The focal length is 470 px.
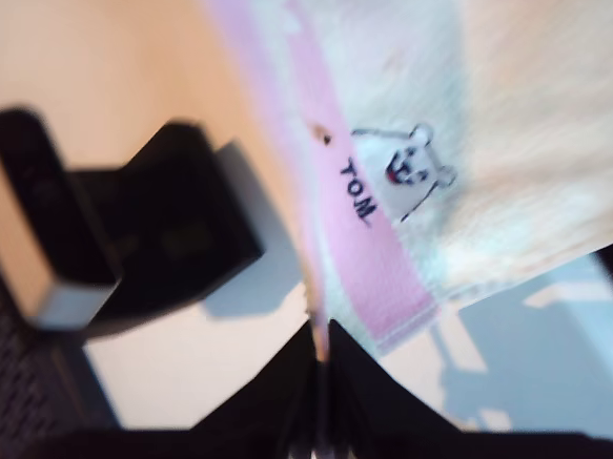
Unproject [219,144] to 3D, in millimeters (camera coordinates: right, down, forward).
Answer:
(-46, -45, 254)

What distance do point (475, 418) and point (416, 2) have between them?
0.567ft

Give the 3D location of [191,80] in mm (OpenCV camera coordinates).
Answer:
(-61, -80, 257)

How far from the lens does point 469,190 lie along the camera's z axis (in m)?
0.17

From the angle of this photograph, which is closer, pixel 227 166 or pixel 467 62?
pixel 467 62

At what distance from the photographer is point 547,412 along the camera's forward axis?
18.9 cm

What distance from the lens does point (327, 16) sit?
20.2 centimetres

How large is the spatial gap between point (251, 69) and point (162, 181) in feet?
0.24

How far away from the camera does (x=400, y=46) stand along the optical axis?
0.19 metres

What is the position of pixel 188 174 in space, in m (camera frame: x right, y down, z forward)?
(-0.060, -0.028, 0.245)

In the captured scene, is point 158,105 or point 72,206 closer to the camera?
point 72,206

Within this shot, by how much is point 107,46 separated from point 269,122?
0.12 meters

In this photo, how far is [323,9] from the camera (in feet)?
0.66

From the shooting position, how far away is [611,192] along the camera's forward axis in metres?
0.16

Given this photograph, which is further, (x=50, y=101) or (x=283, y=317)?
(x=50, y=101)

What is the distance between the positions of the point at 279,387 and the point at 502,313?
0.435 feet

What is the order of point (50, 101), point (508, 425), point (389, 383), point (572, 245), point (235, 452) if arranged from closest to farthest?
point (235, 452)
point (389, 383)
point (572, 245)
point (508, 425)
point (50, 101)

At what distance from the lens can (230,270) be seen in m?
0.24

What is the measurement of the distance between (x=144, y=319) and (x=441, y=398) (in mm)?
141

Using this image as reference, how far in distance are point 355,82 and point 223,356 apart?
169mm

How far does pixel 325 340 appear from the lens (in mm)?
115

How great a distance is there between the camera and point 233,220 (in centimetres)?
24.3

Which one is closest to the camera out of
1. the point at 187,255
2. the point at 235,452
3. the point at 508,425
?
the point at 235,452
